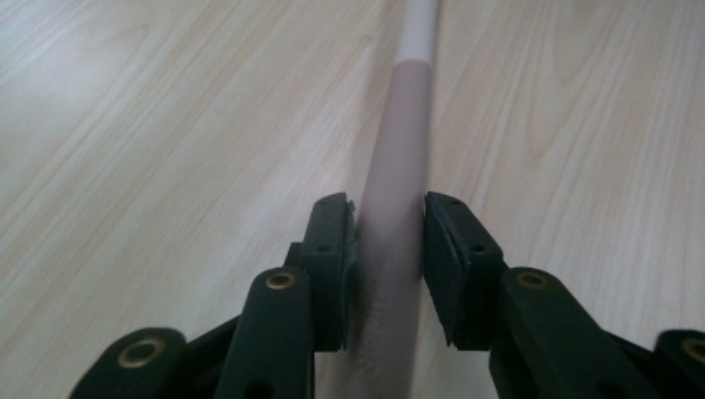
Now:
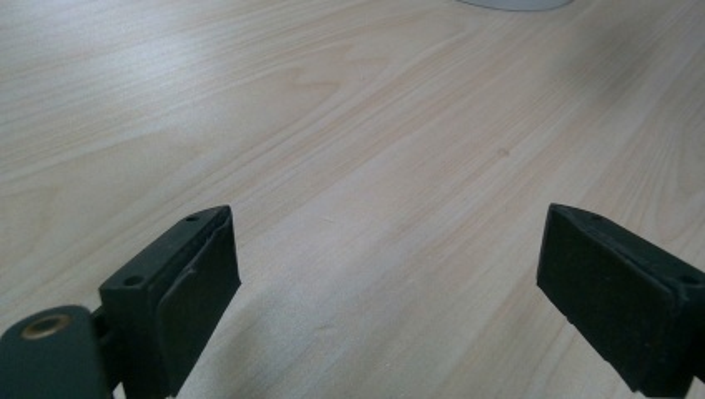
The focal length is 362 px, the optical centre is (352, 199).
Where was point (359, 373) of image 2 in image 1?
hidden
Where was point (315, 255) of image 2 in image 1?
[167, 248]
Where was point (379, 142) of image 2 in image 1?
[214, 81]
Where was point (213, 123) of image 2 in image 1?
[0, 134]
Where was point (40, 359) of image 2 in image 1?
on the gripper
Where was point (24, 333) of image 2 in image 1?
on the gripper
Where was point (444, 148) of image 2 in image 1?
[294, 61]
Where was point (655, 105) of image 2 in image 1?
out of view
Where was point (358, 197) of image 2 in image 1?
[202, 160]
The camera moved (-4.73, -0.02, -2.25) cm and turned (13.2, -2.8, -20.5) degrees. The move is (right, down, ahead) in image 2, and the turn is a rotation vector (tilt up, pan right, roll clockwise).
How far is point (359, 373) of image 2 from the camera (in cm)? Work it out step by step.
In image 1: hidden, so can't triangulate
Estimated depth: about 11.8 cm
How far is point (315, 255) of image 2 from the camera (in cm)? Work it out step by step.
In image 1: (167, 248)
Lens distortion: small
With the camera's turn undone = (167, 248) rotated by (-13.2, 2.8, 20.5) degrees = (162, 265)
Parallax in x = 162 - 315 = -153 px
Pixels from centre = 162 - 352 = -190 px
Depth = (focal length * move right - pixels from centre * move ahead) / parallax = (362 * (-4.73) - (-190) * (-2.25)) / (-153) = (-1712.26 - 427.5) / (-153) = -2139.76 / (-153) = 14.0 cm
